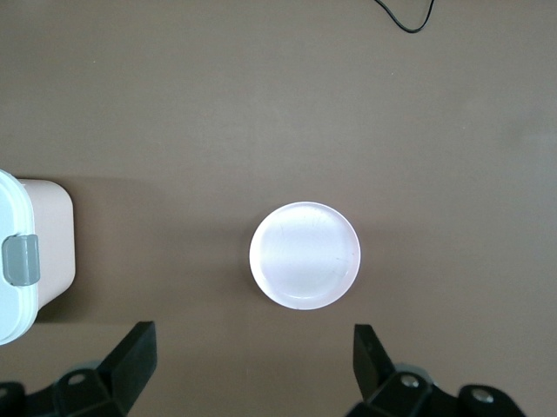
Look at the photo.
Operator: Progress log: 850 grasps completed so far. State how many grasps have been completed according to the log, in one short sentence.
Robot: 850 grasps have been completed.
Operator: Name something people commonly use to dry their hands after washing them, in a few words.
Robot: A towel
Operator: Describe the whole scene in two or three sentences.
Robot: A round white dish sits near the middle of a plain grey-brown surface, with part of a white container with a pale aqua lid at the left edge. A thin dark cable pokes in at the top. Two black gripper fingers reach in from the bottom.
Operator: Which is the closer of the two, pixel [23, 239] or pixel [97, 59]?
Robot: Pixel [23, 239]
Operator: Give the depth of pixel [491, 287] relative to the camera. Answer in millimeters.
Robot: Around 587 millimetres
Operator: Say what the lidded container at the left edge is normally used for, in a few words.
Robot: Storing things, such as food
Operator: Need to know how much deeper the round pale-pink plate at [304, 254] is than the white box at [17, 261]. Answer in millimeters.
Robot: Around 163 millimetres
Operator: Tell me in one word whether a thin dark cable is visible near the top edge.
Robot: Yes
